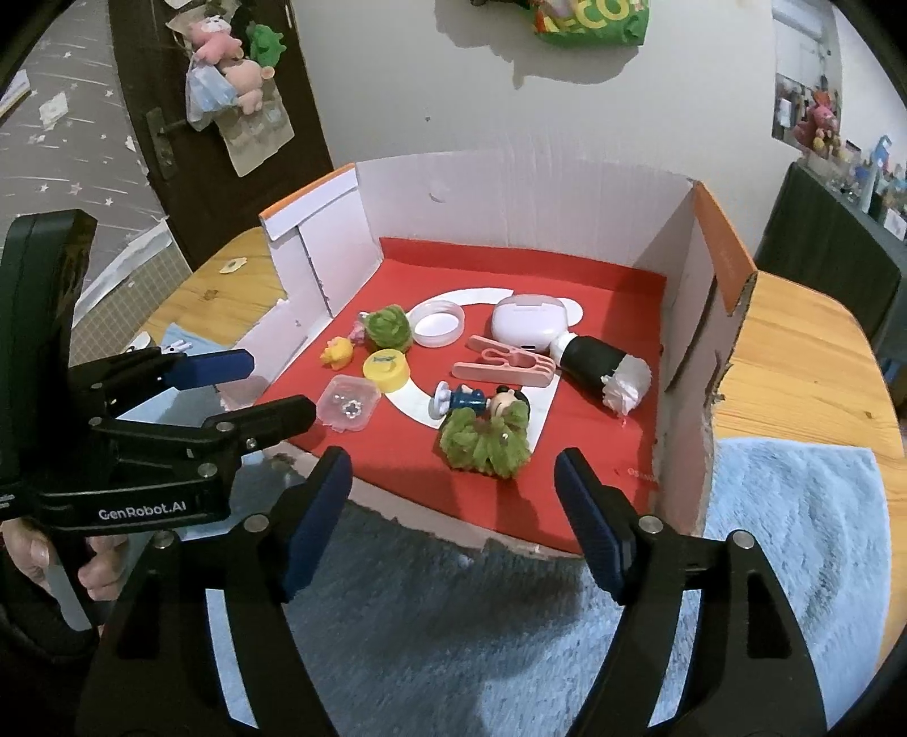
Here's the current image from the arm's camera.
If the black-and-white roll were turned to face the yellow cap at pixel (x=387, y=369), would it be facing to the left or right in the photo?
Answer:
left
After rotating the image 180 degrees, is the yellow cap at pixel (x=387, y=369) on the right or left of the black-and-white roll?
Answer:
right
